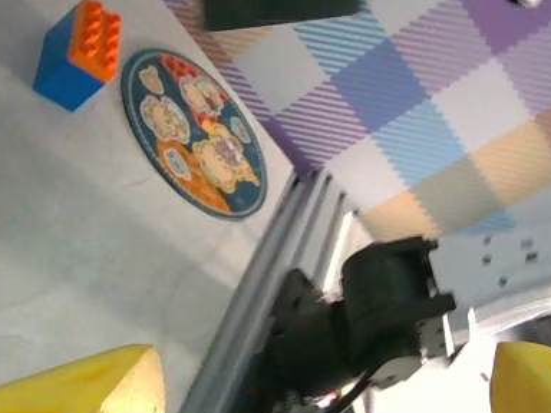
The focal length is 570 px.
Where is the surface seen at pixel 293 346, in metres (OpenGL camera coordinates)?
(0.014, -0.104, -0.433)

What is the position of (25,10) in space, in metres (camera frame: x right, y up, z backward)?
(-0.185, 0.145, -0.419)

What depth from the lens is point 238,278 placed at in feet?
1.576

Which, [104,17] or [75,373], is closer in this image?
[75,373]

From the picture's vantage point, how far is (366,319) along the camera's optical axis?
1.256 ft

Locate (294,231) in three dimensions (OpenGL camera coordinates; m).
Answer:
(0.021, -0.026, -0.599)

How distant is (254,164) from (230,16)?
0.410 meters

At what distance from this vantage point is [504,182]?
68.5 centimetres

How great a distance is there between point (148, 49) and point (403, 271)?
31.1 cm

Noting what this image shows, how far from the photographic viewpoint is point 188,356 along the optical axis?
395mm

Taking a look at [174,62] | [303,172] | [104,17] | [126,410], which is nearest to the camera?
[126,410]

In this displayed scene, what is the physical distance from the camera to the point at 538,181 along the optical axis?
675mm

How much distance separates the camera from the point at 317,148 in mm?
722

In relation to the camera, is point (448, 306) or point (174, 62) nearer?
point (448, 306)

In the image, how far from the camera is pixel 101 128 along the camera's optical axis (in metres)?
0.428

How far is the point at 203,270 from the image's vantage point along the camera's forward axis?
0.449 metres

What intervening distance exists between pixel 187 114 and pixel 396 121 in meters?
0.278

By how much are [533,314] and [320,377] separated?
15.7 cm

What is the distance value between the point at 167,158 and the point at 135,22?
15.4cm

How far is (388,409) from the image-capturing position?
57.3cm

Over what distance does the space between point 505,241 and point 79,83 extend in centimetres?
31.4

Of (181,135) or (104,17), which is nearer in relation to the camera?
(104,17)

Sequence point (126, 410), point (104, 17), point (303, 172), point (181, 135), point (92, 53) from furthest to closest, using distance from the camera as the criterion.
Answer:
1. point (303, 172)
2. point (181, 135)
3. point (104, 17)
4. point (92, 53)
5. point (126, 410)
